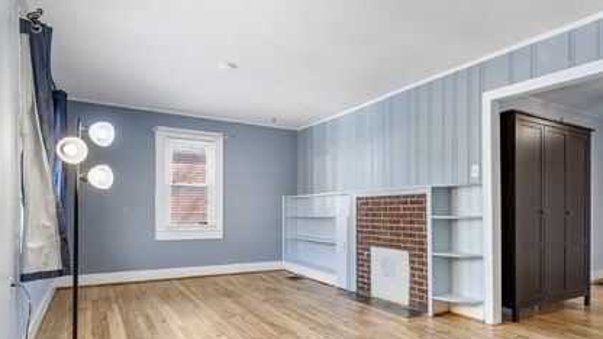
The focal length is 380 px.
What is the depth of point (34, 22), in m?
2.592
